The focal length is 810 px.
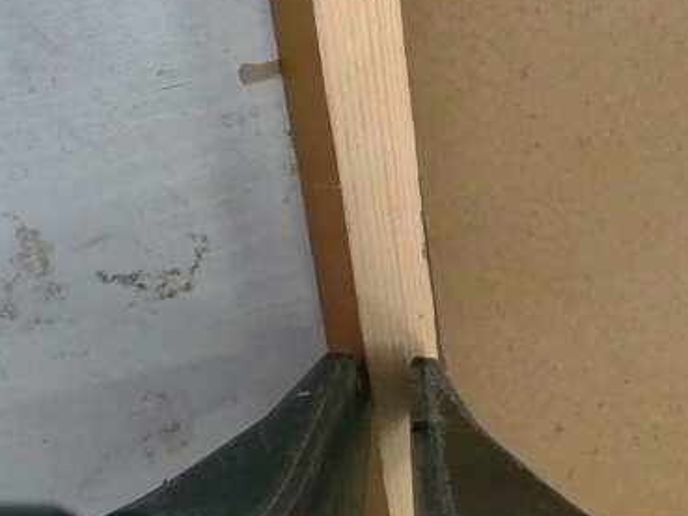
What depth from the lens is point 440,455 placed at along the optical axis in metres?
0.093

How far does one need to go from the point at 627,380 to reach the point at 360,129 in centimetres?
9.9

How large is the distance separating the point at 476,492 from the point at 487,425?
104 mm

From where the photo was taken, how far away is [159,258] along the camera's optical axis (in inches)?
5.75

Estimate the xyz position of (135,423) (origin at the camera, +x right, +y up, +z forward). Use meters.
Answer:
(-0.038, -0.031, 0.152)

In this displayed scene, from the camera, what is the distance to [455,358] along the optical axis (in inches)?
6.87

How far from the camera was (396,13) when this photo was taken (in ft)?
0.445

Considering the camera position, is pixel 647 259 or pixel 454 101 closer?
pixel 454 101

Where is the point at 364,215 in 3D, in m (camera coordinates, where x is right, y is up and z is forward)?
(0.004, 0.007, 0.140)

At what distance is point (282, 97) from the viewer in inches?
5.79

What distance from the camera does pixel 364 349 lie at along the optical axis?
5.79 inches

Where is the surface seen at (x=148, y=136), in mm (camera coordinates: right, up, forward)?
(-33, 20, 140)

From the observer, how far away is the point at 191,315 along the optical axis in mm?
151

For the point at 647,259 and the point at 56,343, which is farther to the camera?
the point at 647,259

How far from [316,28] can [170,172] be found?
3.5 centimetres

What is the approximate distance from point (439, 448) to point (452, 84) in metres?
0.084

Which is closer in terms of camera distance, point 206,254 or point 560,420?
point 206,254

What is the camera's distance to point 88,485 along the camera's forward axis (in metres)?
0.152

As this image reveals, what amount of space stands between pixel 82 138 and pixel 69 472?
0.199 feet

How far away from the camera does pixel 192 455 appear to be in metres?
0.159

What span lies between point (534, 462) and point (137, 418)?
0.308ft
